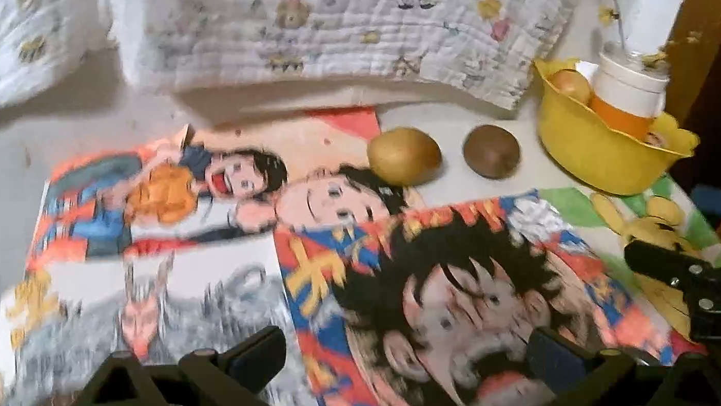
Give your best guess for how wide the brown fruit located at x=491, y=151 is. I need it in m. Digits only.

0.062

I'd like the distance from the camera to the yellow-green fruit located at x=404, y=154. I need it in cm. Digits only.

32.2

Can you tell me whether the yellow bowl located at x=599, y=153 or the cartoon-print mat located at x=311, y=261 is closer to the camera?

cartoon-print mat

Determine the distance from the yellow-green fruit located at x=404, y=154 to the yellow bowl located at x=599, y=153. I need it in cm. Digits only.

21.1

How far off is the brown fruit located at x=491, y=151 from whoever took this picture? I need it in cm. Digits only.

36.6

